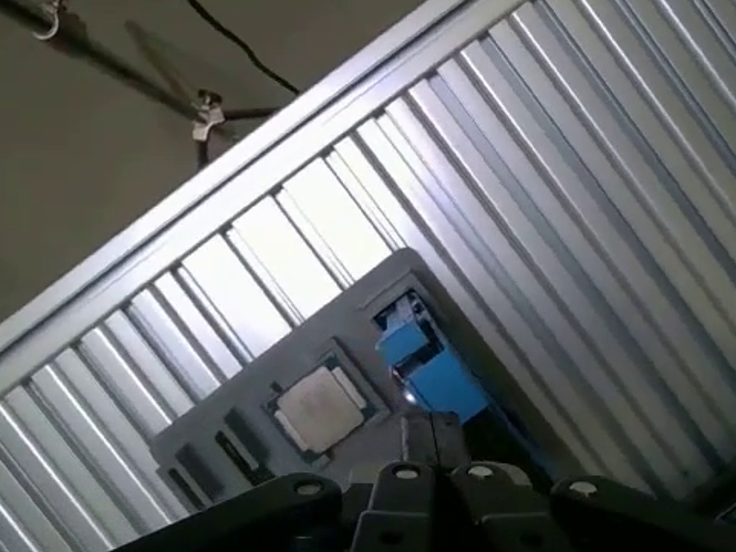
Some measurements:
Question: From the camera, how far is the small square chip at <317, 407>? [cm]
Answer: 35.9 centimeters

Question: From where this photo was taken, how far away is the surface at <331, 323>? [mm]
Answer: 369 millimeters

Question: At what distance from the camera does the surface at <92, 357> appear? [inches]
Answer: 15.1 inches

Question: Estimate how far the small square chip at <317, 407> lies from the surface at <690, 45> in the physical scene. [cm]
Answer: 31.9 centimeters

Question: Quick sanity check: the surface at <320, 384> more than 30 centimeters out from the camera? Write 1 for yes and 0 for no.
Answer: 1

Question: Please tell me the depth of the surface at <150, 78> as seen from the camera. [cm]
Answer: 111.9 centimeters

